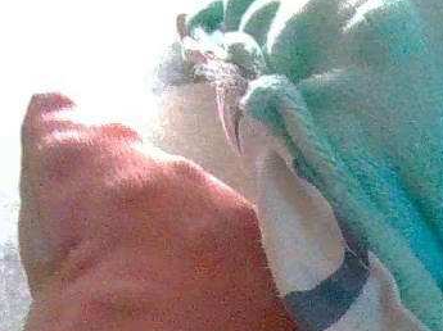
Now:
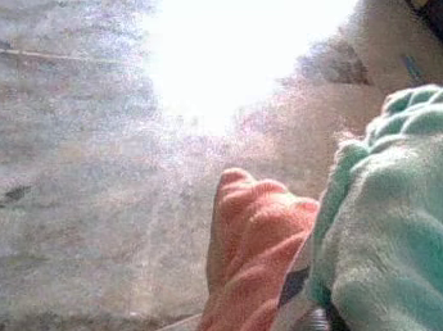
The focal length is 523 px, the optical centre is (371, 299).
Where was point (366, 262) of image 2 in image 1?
moved
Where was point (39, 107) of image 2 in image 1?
out of view
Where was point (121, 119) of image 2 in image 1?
out of view
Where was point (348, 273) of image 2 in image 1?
moved
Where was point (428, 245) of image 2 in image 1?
moved
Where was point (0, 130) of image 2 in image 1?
out of view
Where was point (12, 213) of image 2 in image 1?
out of view
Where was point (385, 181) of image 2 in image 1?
moved
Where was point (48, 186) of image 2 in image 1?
out of view
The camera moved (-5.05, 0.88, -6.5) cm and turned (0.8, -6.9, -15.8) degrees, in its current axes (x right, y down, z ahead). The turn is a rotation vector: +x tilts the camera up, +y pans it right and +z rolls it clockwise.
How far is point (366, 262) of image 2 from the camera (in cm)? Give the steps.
In image 1: it moved, so can't triangulate
Depth ≈ 7.9 cm
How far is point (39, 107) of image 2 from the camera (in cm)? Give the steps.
In image 1: out of view, so can't triangulate
Depth ≈ 54.7 cm
